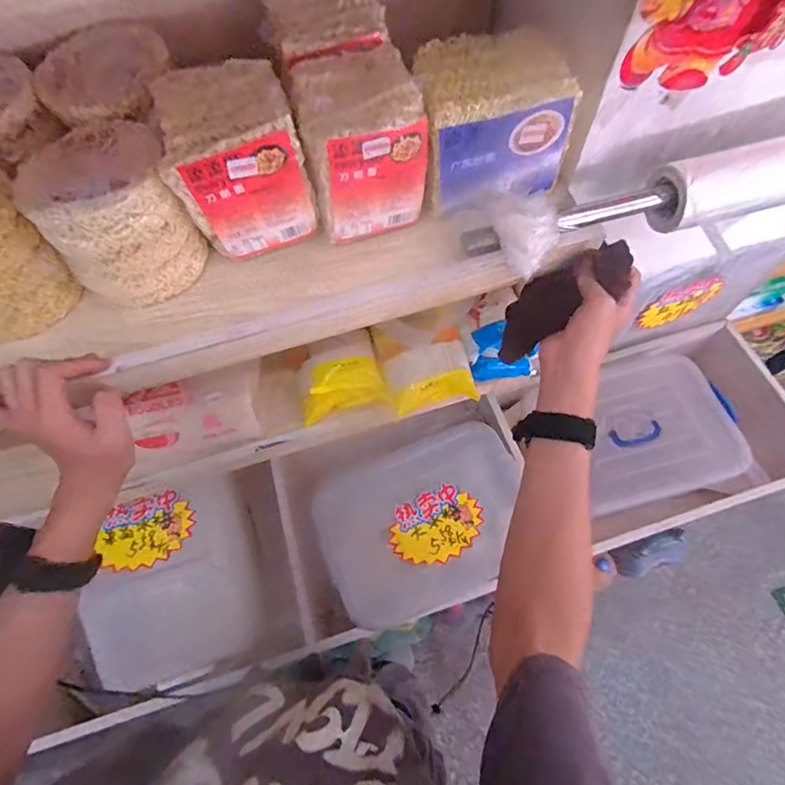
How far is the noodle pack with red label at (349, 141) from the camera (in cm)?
42.3
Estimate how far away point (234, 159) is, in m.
0.36
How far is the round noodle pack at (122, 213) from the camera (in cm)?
40.7
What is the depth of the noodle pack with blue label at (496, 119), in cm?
43.4
